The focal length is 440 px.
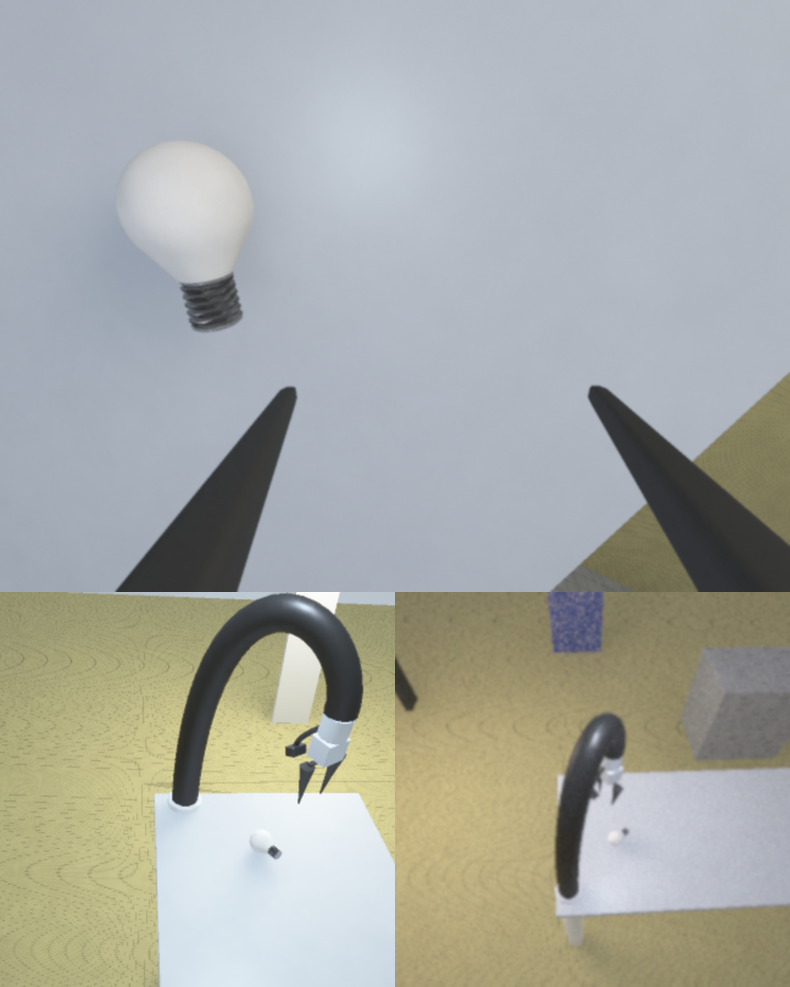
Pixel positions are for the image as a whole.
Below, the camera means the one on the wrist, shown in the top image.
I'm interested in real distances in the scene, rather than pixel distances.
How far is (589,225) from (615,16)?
0.094 metres

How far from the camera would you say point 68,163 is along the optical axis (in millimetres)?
223

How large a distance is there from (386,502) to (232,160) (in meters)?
0.239

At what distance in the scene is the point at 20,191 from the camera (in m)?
0.229

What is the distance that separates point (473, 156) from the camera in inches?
8.51

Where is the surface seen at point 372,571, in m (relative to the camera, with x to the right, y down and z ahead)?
(-0.017, 0.208, 0.328)

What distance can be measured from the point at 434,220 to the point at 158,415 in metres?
0.215

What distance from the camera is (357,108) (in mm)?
210

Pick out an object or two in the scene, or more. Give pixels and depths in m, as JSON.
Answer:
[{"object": "bulb", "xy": [190, 224], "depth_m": 0.178}]

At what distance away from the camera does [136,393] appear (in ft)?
0.901

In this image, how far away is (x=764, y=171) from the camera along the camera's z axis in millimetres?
215

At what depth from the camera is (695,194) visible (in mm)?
220

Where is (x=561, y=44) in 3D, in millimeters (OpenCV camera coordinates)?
(75, -114, 197)

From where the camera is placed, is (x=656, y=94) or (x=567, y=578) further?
(x=567, y=578)

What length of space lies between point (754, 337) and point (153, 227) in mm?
315

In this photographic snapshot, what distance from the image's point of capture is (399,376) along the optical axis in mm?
264

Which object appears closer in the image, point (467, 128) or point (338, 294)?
point (467, 128)

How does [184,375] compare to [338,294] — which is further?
[184,375]
